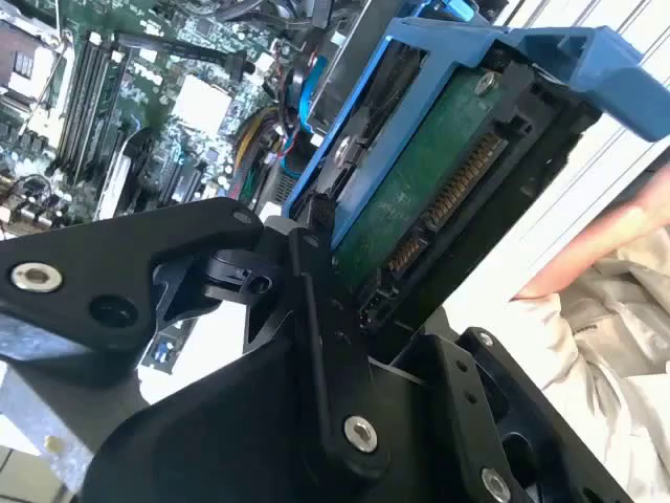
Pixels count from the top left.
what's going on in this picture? a black gripper is reaching toward a hard drive in a blue holder beside an open computer with exposed circuit boards, with a person's arm on the right.
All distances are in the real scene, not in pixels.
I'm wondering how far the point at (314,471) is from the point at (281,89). The distance is about 0.322 m.
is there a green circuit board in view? yes, there is
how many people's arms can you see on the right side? there is one arm on the right.
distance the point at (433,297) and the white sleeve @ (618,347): roughly 0.647 m
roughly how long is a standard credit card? about 8.5 cm
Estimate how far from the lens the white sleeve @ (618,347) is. Close to 0.604 m.
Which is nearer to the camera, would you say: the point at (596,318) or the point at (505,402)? Should be the point at (505,402).
